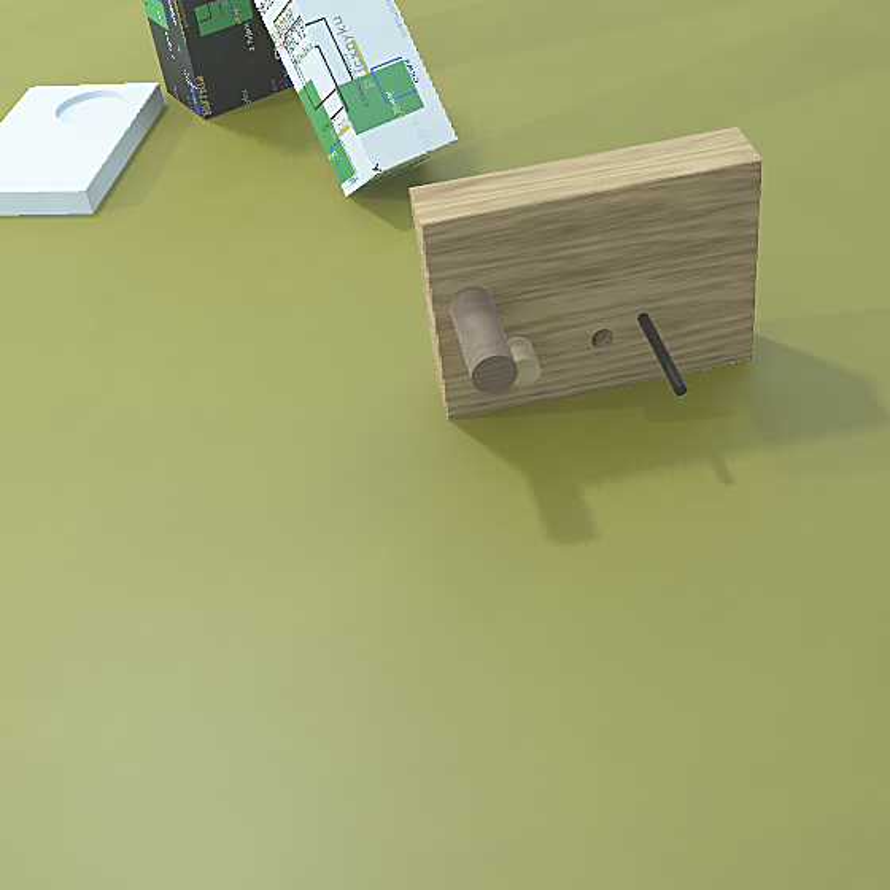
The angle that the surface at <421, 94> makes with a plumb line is 37°.
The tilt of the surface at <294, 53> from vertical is 0°.
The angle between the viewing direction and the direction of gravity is 50°.
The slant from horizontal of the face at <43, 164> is 0°.
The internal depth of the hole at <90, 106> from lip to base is 4 millimeters.
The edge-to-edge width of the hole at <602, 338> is 8 millimeters.
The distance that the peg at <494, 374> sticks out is 39 millimeters.
